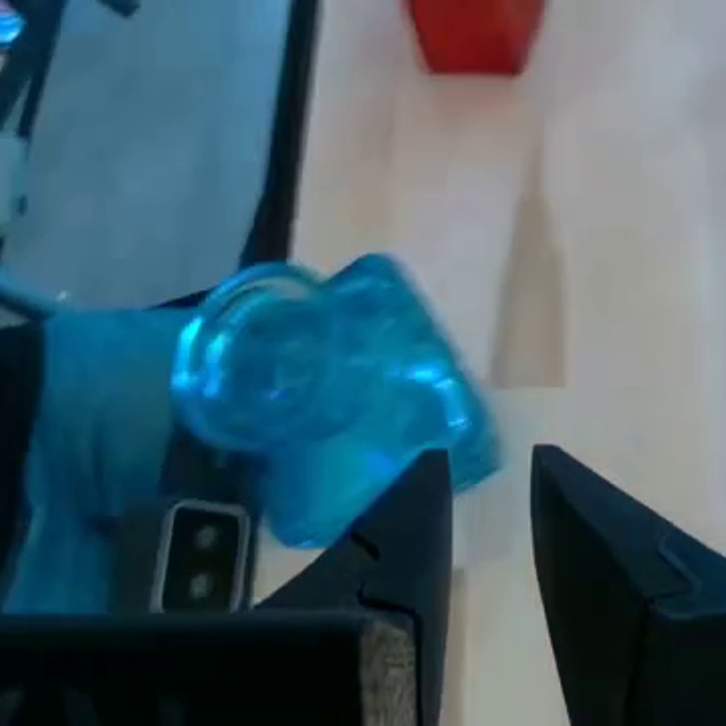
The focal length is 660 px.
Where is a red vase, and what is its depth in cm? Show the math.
Pixel: (476, 33)
Edge pixels: (418, 37), (533, 37)
Apparent size = 533 - 418 = 115 px
True size ~ 5.3 cm
Depth = focal length * true size / apparent size = 660 * 5.3 / 115 = 30.4 cm
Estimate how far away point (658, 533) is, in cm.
7.4
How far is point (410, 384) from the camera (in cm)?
18.3
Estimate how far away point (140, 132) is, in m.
1.65
